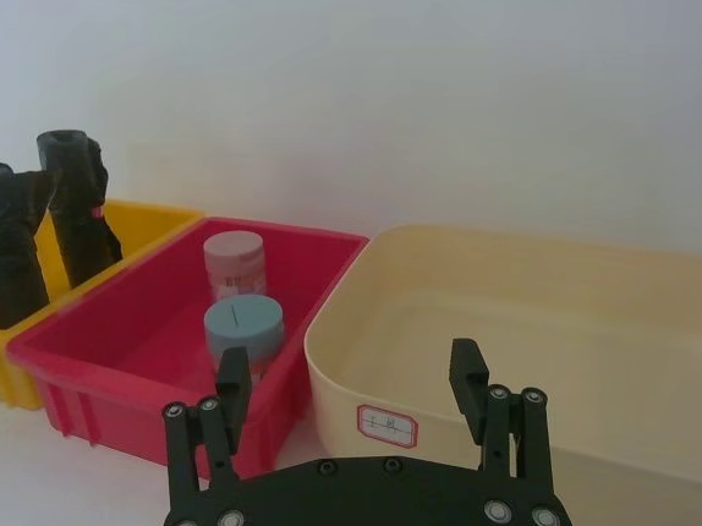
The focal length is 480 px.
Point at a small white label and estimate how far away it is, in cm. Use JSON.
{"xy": [389, 422], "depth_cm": 24.2}
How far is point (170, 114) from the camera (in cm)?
54.9
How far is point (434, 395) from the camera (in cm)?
36.3
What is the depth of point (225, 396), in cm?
15.3
